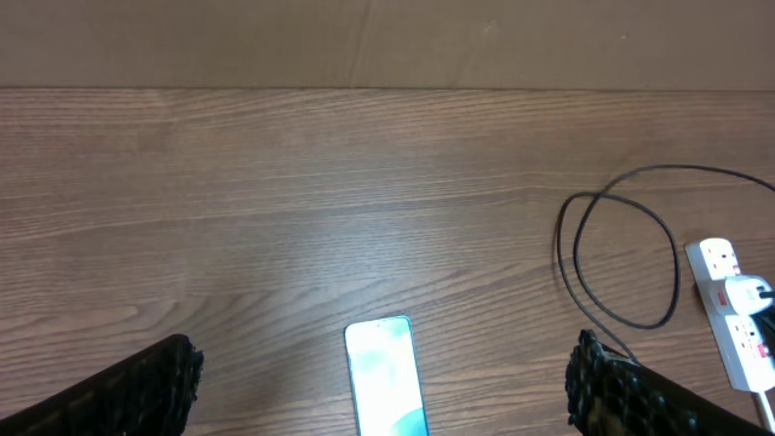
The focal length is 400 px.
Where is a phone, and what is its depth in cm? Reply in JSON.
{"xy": [378, 339], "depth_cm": 44.3}
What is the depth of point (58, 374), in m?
0.377
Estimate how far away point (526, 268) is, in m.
0.516
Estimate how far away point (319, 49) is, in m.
0.448
